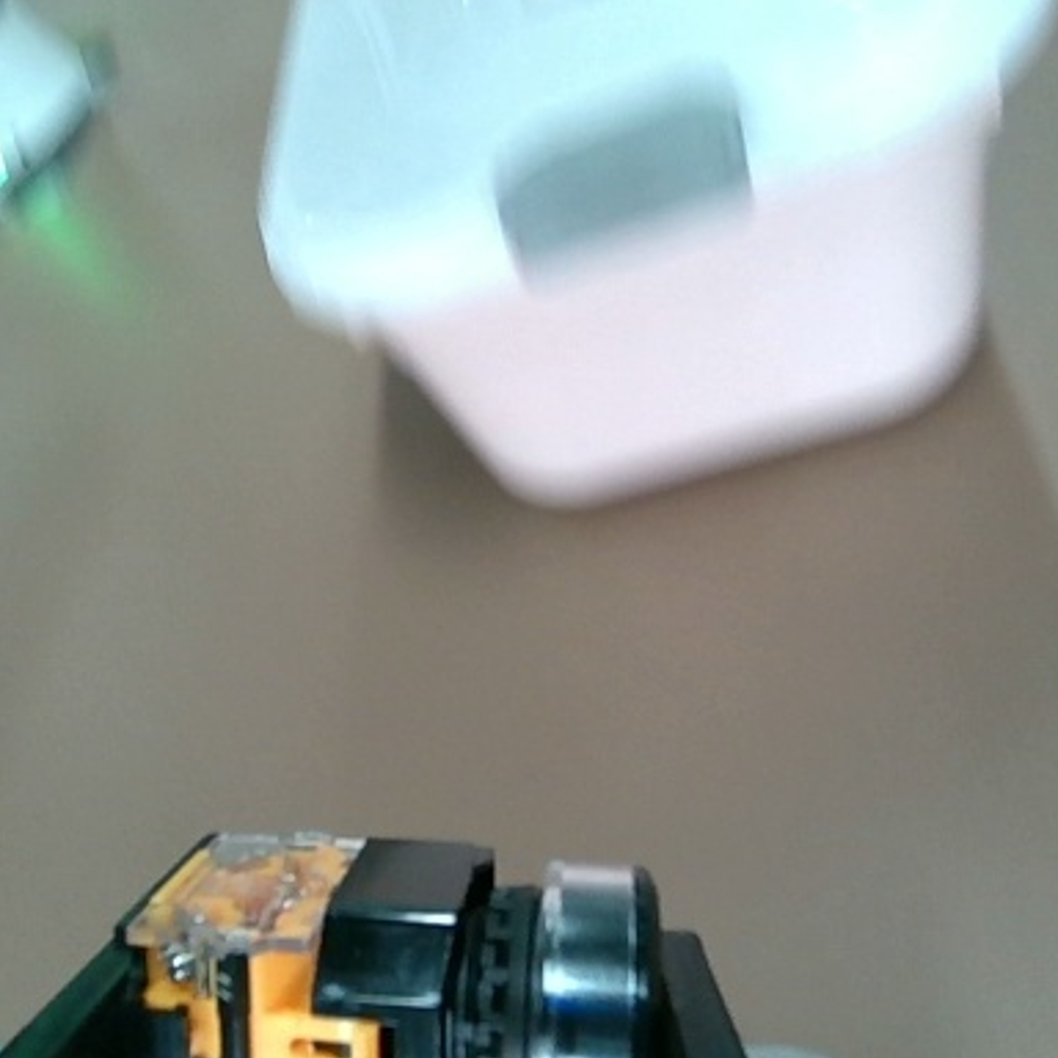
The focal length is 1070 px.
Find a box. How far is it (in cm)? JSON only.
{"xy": [637, 183], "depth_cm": 26.7}
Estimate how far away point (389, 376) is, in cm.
50.2
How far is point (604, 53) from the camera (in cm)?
30.1
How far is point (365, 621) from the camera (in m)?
0.427
